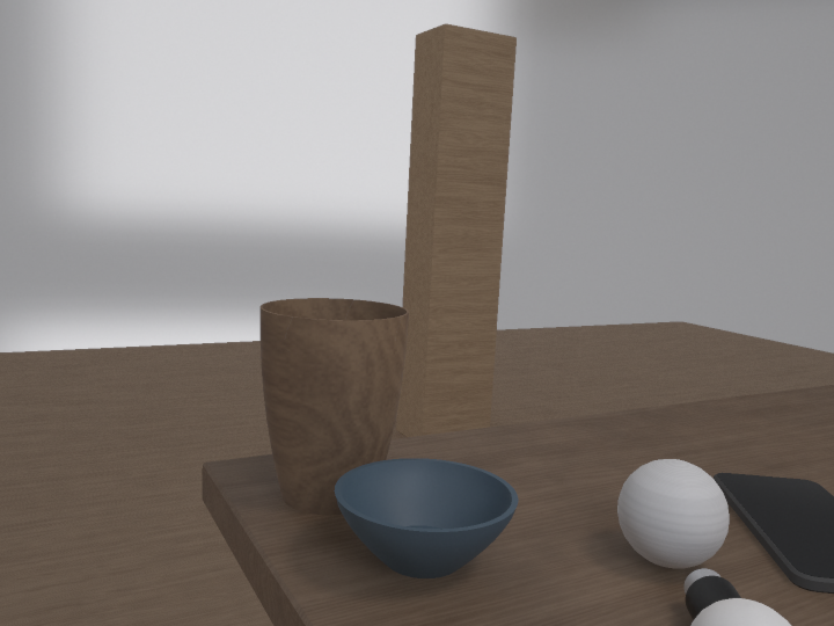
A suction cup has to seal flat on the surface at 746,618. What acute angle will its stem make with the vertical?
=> approx. 20 degrees
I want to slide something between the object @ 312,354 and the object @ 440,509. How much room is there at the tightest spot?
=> approx. 11 mm
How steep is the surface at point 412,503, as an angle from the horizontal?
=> approx. 51 degrees
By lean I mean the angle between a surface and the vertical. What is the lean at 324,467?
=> approx. 11 degrees
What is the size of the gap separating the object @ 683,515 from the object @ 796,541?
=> approx. 36 mm
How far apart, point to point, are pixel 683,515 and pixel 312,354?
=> approx. 211 mm
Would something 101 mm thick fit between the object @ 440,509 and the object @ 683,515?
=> nope
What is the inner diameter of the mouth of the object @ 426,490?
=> approx. 89 mm
